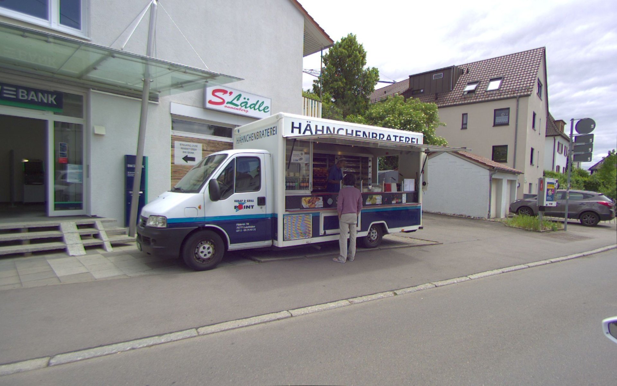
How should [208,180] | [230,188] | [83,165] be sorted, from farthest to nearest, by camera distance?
1. [83,165]
2. [230,188]
3. [208,180]

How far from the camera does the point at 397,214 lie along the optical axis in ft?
25.7

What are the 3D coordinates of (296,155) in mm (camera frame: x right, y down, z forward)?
(-284, -742, 6183)

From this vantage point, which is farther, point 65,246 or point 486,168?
point 486,168

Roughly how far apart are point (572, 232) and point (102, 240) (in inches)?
569

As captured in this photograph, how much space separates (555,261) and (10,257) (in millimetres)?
11011

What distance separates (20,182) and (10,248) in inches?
238

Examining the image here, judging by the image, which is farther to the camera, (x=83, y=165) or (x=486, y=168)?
(x=486, y=168)

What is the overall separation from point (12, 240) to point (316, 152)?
703cm

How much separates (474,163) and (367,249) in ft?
35.6

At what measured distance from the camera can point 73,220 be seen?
6.68 m

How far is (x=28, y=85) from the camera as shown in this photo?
6.95m

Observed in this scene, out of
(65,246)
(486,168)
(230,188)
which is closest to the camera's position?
(230,188)

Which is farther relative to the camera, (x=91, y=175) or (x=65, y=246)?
(x=91, y=175)

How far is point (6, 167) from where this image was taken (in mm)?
9102

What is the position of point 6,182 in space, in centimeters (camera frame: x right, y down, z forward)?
(-979, -40, 1017)

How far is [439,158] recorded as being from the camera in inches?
652

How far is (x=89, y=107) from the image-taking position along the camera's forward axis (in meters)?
7.47

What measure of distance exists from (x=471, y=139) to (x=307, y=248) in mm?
24140

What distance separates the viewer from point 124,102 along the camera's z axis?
8019 mm

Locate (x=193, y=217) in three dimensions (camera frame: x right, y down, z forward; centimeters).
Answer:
(-191, 34, 516)

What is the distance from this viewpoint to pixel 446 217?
14.2 m

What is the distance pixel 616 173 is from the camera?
843 inches
